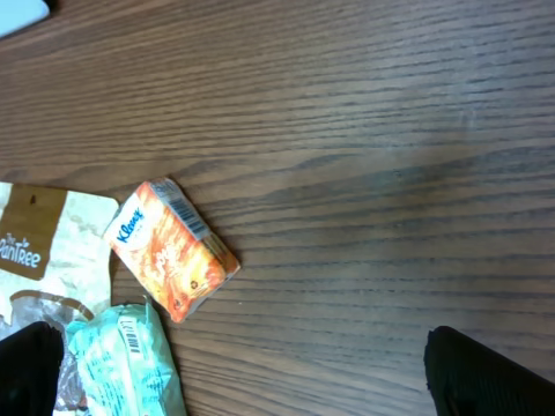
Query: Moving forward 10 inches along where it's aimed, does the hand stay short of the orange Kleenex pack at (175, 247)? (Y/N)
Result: N
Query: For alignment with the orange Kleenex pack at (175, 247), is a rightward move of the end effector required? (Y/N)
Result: N
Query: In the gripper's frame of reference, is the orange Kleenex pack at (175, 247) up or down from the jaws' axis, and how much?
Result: down by 1.6 inches
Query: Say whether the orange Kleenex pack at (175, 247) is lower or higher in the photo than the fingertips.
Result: higher
